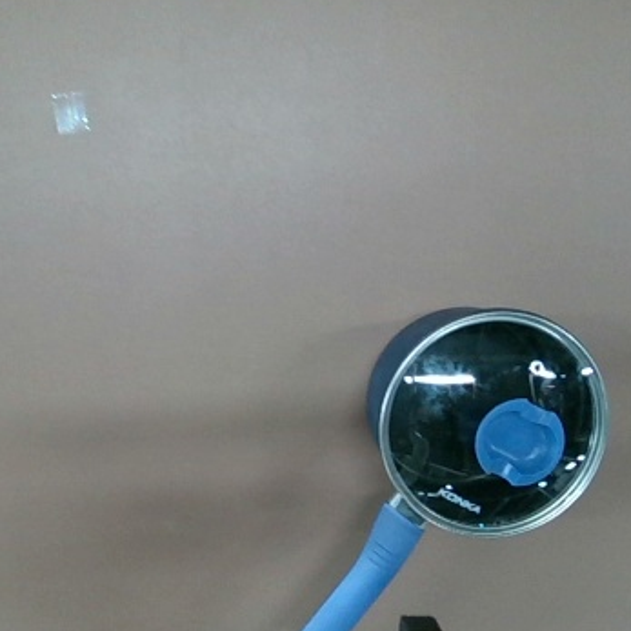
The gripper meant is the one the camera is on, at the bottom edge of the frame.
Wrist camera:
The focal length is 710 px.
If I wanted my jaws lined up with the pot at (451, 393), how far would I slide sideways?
Right: 16.3 cm.

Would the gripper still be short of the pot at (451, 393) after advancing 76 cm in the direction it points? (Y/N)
N.

